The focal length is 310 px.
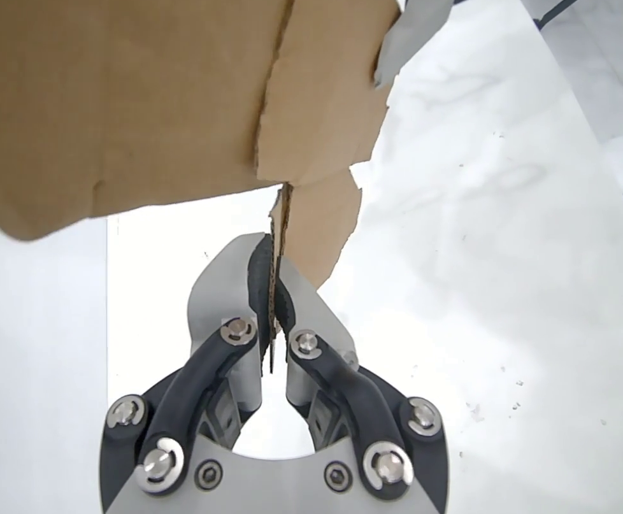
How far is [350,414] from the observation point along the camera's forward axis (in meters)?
0.070

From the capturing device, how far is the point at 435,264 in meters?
0.328

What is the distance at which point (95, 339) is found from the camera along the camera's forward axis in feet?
3.608

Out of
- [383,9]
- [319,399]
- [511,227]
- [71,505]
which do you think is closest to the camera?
[319,399]

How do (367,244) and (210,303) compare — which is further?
(367,244)

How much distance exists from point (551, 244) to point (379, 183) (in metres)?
0.178

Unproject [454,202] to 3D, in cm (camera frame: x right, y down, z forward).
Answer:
(15.1, -5.8, 34.2)

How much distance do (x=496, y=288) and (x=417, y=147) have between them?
172 millimetres

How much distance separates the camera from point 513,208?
33.3 cm

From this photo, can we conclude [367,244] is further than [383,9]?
Yes

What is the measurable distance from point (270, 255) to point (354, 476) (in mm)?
77

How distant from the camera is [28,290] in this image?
118.3 centimetres

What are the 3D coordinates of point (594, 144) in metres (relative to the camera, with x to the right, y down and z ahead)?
(0.298, -0.118, 0.338)

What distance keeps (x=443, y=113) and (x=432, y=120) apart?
0.049ft

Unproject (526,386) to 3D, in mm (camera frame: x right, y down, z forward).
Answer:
(197, 119, 292)

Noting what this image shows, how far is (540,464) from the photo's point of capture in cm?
27.4

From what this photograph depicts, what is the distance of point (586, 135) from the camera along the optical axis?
34.2 cm

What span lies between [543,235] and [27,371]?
1.691 m

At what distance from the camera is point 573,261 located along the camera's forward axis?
31.4 cm

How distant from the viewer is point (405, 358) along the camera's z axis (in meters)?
0.309

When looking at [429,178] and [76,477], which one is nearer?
[429,178]

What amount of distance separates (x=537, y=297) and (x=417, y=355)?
0.126 meters

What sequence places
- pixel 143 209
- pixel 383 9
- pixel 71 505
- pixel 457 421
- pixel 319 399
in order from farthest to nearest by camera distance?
pixel 71 505 → pixel 143 209 → pixel 457 421 → pixel 383 9 → pixel 319 399
